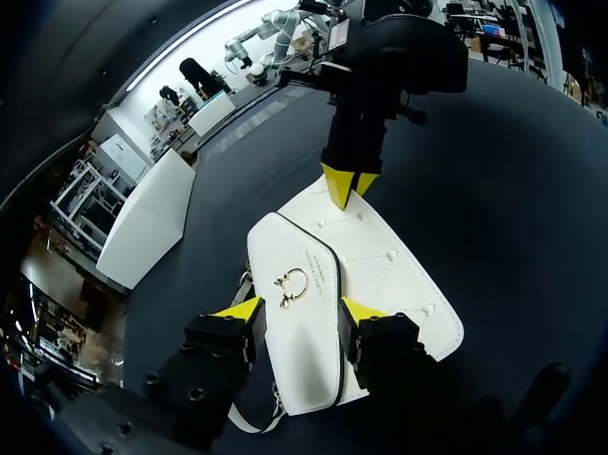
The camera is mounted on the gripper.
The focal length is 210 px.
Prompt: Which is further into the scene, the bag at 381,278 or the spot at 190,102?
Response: the spot at 190,102

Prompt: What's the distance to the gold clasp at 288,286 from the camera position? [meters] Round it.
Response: ~0.18 m

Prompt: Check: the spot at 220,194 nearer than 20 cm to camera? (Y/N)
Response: N

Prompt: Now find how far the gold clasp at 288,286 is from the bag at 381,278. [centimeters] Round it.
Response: ~8 cm

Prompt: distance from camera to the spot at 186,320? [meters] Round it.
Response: ~0.29 m

